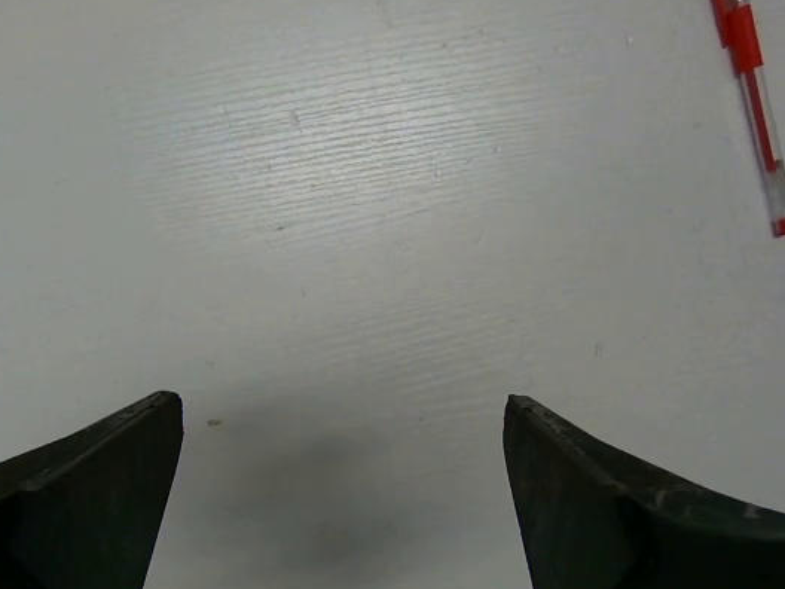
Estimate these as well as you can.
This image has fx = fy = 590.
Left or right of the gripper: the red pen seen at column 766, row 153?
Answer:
Right
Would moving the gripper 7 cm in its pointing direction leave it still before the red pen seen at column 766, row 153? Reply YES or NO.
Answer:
YES
